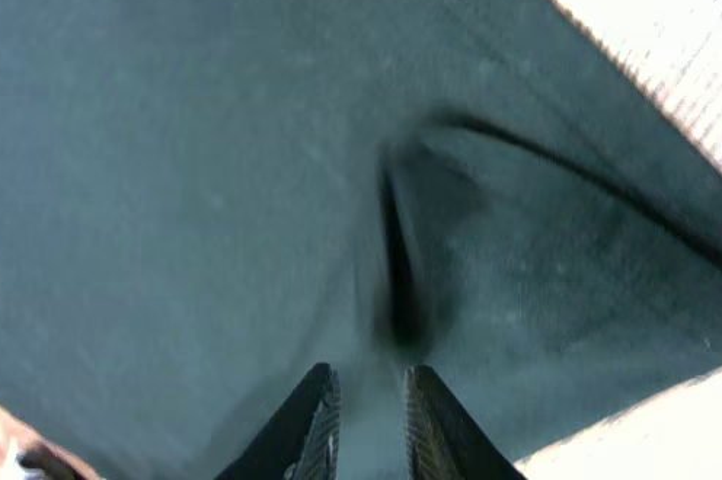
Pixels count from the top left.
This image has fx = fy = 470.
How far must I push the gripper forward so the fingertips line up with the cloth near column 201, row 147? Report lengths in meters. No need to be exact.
0.11 meters.
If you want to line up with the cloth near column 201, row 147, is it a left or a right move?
Left.
